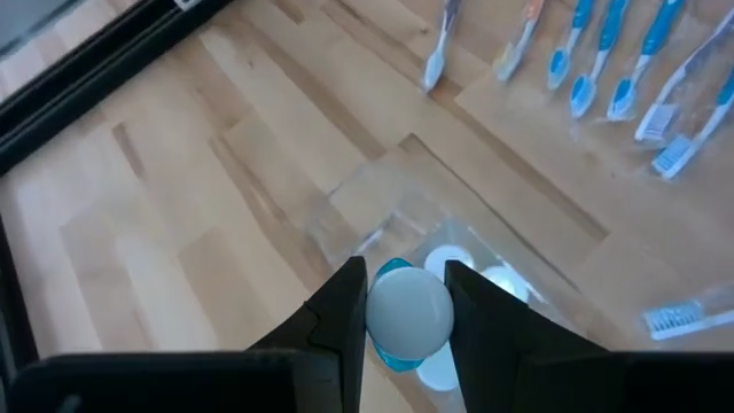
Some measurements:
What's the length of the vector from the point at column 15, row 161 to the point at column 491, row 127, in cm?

Estimated: 50.3 cm.

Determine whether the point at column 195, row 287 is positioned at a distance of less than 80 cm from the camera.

Yep.

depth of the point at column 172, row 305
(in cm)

Looks like 30.5 cm.

